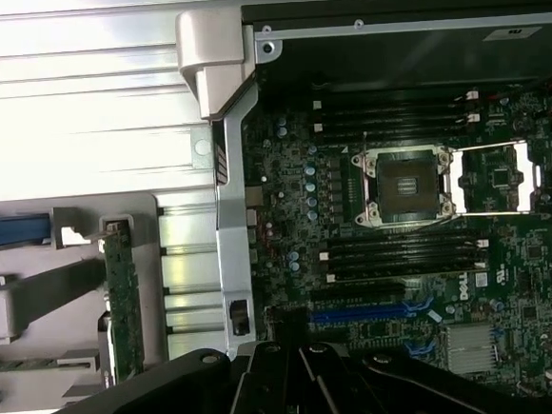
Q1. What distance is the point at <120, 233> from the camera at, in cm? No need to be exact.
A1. 31

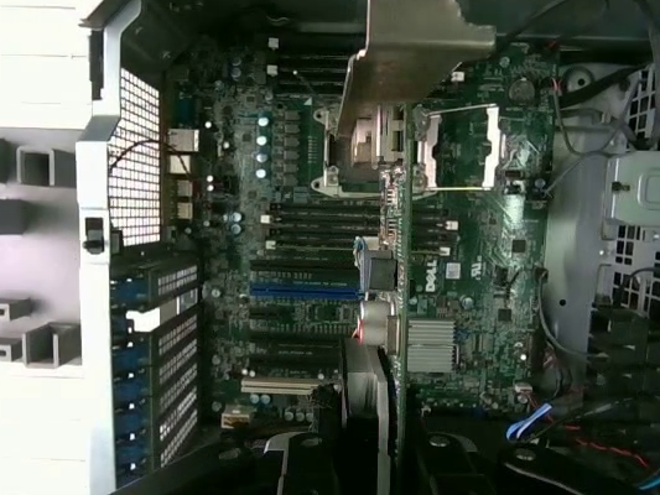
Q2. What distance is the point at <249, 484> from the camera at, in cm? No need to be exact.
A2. 10

